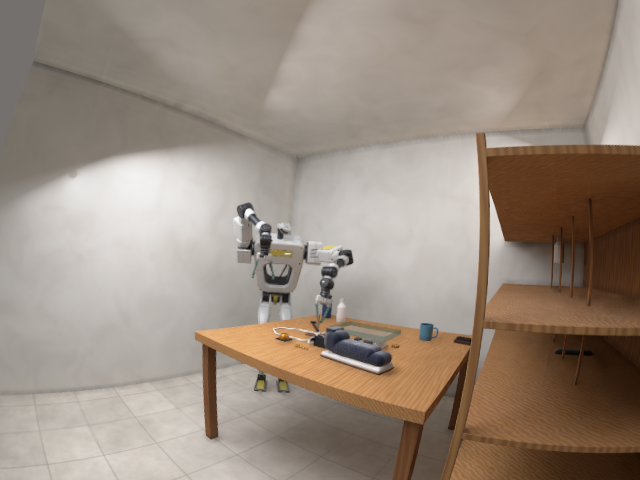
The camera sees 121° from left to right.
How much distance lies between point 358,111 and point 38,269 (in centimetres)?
275.6

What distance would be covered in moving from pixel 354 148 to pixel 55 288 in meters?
3.10

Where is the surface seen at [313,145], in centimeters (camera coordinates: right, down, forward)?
(-7.1, -103.5, 321.7)

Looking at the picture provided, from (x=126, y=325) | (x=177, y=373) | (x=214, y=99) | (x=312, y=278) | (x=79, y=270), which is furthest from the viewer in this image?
(x=312, y=278)

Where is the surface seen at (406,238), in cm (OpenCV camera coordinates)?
(81.0, -1.4, 276.7)

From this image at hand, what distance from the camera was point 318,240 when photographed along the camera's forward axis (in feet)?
11.06

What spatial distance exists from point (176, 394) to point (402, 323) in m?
2.09

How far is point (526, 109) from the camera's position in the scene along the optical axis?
6.006ft

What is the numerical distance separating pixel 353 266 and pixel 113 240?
2242 millimetres

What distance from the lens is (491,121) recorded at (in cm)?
215.5

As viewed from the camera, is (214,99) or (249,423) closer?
(249,423)

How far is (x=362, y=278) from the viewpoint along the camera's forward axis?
300.2cm

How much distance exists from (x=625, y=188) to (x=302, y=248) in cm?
214.1

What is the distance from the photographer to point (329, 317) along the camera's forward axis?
2371 millimetres

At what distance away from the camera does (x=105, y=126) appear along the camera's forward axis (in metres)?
1.83

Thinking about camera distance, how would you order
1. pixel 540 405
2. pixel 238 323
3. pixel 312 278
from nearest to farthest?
pixel 540 405
pixel 238 323
pixel 312 278

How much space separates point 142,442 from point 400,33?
2762 mm

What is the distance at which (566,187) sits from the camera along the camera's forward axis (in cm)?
66.9

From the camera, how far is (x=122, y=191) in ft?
6.58

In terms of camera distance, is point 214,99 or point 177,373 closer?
point 214,99

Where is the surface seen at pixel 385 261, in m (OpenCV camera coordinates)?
(0.630, 0.207, 2.873)

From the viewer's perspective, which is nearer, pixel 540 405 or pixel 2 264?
pixel 540 405

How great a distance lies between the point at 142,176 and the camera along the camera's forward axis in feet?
7.01
